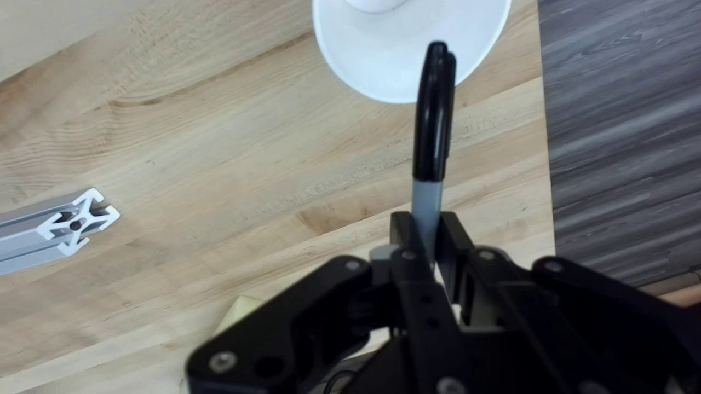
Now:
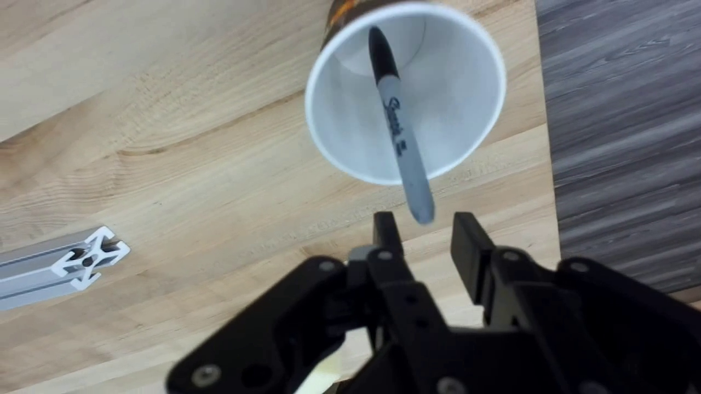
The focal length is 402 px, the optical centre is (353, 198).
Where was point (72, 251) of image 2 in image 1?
[59, 213]
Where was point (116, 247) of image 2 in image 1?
[105, 212]
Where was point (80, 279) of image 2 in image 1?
[67, 243]
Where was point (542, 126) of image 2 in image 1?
[538, 78]
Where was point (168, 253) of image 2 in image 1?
[160, 219]
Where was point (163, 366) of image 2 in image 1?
[153, 349]
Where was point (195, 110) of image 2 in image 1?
[192, 56]
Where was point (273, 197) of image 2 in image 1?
[270, 156]
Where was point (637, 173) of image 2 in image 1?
[613, 166]
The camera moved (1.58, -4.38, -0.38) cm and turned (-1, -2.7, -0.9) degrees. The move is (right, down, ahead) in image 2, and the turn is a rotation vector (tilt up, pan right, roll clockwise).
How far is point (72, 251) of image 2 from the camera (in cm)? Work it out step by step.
In image 1: (59, 213)
Lens distortion: small
Without the rotation = (59, 213) rotated by (1, 2.7, 0.9) degrees = (87, 201)
Parallax in y = 201 - 251 = -50 px
Pixels from centre = 201 - 198 = 3 px
Depth = (focal length * move down - pixels from centre * move ahead) / parallax = (402 * (-4.38) - 3 * (-0.38)) / (-50) = (-1760.76 - (-1.14)) / (-50) = -1759.62 / (-50) = 35.2 cm
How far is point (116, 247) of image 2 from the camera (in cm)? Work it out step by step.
In image 1: (105, 212)
Lens distortion: small
Without the rotation = (105, 212) rotated by (1, 2.7, 0.9) degrees = (130, 201)
Parallax in y = 201 - 247 = -46 px
Pixels from centre = 201 - 198 = 3 px
Depth = (focal length * move down - pixels from centre * move ahead) / parallax = (402 * (-4.38) - 3 * (-0.38)) / (-46) = (-1760.76 - (-1.14)) / (-46) = -1759.62 / (-46) = 38.3 cm
